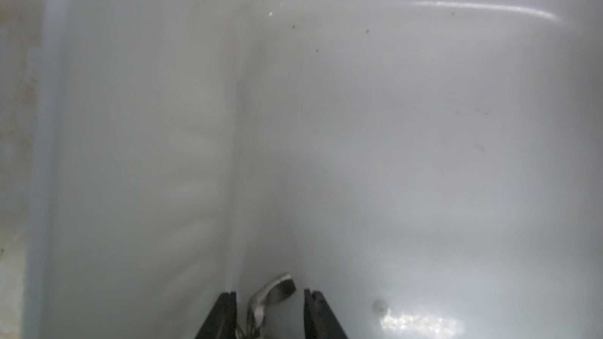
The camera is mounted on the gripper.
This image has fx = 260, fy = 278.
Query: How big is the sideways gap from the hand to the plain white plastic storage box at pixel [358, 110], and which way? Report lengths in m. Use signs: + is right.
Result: 0.031
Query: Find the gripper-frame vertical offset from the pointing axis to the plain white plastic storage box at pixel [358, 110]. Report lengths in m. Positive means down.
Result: -0.059
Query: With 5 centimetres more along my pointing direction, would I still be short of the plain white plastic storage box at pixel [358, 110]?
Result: No.
